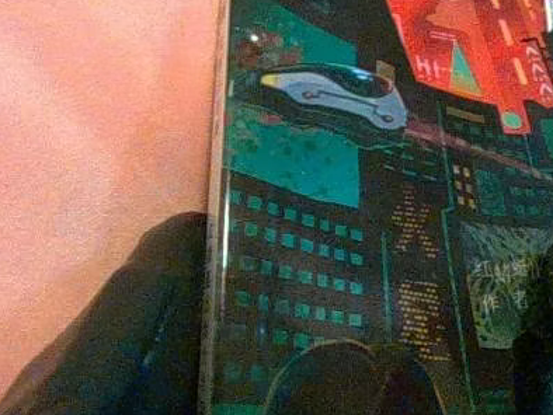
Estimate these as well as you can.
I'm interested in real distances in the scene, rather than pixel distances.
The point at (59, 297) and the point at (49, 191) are 1.9cm apart.
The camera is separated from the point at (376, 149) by 9.9cm.
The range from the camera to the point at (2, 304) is 9.7cm.
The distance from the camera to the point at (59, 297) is 9.9cm.
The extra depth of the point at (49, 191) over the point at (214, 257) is 2.1cm.
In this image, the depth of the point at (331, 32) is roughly 10.5cm.
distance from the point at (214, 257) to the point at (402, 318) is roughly 3.1cm
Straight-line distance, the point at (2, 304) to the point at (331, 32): 7.3cm.
